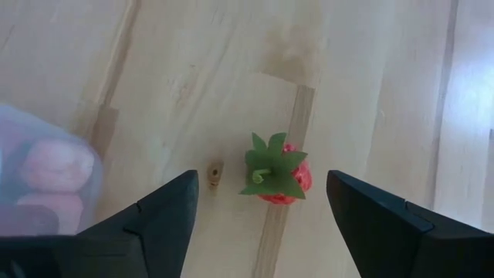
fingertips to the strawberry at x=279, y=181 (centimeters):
1.2
